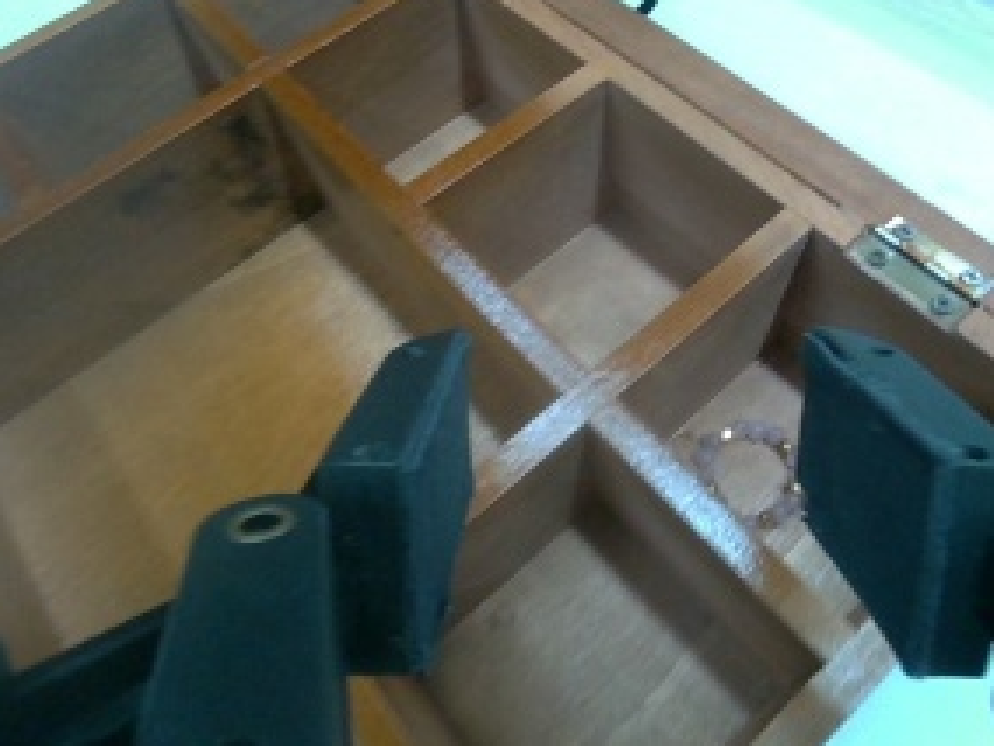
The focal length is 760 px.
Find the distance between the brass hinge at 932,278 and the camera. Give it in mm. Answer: 151 millimeters
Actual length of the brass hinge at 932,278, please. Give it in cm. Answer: 2.5 centimeters
